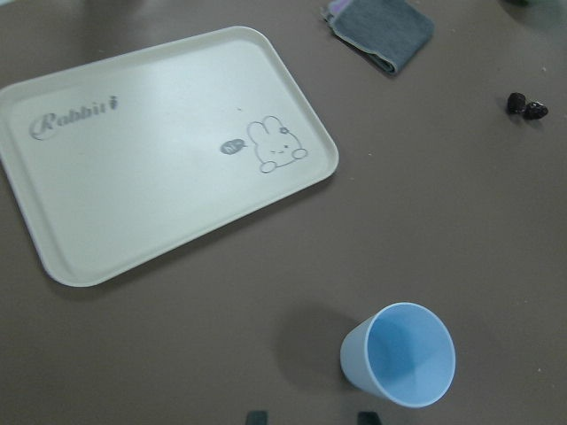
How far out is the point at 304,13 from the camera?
0.54 metres

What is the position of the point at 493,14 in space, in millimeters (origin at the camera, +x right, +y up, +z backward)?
(326, 313, -641)

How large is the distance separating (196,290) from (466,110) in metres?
0.42

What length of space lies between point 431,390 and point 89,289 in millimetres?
298

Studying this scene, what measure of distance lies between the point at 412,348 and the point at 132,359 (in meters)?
0.24

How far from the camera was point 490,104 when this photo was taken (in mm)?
564

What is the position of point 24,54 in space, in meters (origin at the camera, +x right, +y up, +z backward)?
(-0.270, 0.167, -0.426)

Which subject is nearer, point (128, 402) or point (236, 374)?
point (128, 402)

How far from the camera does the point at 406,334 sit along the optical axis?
0.37 meters

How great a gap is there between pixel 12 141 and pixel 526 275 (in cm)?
56.0

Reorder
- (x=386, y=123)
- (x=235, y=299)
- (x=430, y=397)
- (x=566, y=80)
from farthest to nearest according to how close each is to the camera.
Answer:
(x=566, y=80) → (x=386, y=123) → (x=235, y=299) → (x=430, y=397)

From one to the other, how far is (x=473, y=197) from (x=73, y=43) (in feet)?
1.60

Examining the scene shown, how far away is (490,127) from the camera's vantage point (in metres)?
0.55

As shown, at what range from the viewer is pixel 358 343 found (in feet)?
1.11

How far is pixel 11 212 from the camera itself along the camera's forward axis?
36.7 cm

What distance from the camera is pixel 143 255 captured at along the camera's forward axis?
1.245ft

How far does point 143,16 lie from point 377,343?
446mm

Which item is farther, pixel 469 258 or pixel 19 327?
pixel 469 258

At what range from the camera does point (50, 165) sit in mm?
390

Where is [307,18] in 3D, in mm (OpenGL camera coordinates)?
(31, 259, -542)

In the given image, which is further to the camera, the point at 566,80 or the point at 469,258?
the point at 566,80

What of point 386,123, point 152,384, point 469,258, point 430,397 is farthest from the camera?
point 386,123

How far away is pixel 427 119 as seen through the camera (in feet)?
1.73
